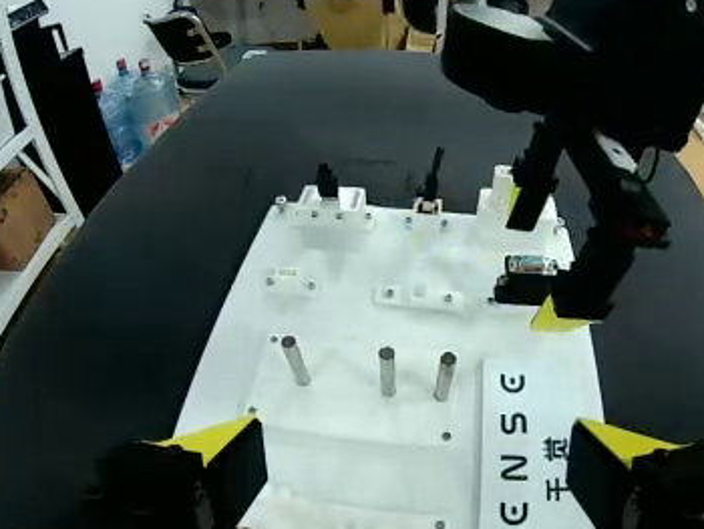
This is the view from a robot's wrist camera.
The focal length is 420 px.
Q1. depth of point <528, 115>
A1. 0.496 meters.

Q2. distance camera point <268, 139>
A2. 0.478 meters.

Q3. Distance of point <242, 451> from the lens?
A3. 0.097 meters.

